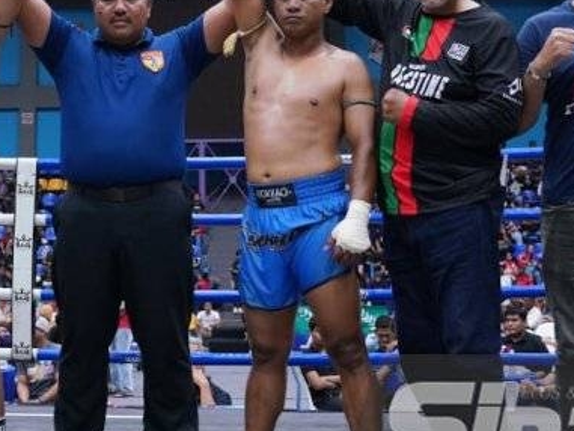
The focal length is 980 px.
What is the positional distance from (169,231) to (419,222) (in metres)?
0.69

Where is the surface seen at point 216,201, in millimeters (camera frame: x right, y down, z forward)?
(-1145, -230, 15741)

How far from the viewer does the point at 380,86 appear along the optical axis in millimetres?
2814

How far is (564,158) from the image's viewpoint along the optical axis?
109 inches

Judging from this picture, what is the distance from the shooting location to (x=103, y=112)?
2812 mm

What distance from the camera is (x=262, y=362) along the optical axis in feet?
9.14

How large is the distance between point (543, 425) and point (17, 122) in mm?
14460

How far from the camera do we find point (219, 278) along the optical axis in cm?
1600

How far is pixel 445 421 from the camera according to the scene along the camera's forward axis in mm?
2645

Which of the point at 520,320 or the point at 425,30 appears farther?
the point at 520,320

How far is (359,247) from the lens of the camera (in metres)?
2.58

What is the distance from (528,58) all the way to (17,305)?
94.0 inches

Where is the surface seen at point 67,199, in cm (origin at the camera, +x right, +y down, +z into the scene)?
(-65, -4, 286)

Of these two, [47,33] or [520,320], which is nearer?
[47,33]

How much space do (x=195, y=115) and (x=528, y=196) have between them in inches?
236

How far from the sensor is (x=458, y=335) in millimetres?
2617

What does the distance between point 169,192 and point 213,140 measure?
469 inches

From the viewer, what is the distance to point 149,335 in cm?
281

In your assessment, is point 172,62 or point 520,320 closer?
point 172,62

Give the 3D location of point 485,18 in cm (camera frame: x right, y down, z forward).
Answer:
(52, -53, 271)

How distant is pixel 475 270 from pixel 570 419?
0.47 metres
